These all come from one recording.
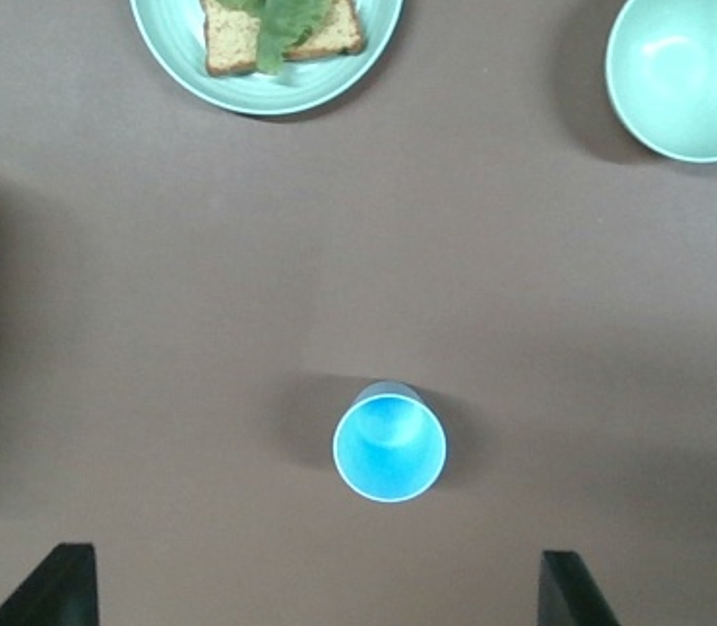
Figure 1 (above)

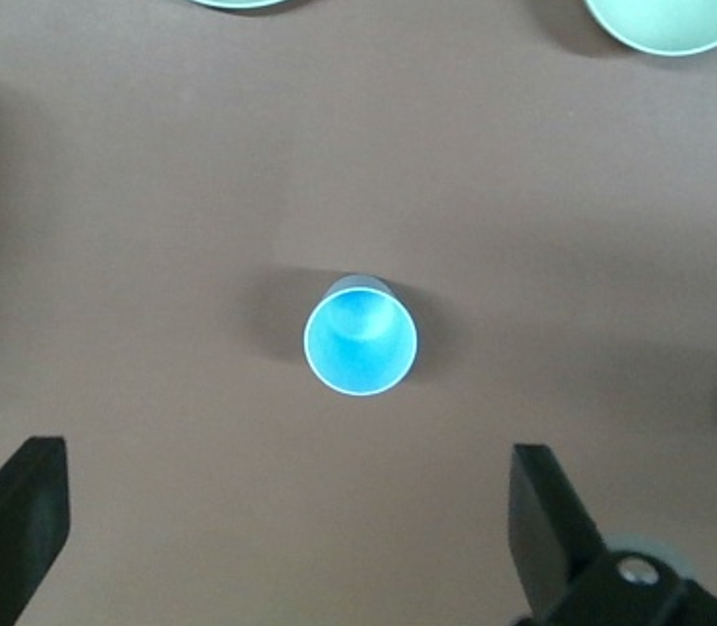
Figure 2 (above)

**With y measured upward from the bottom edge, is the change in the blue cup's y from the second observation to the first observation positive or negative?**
negative

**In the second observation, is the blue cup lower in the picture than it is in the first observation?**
no

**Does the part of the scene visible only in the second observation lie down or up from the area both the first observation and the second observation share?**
down

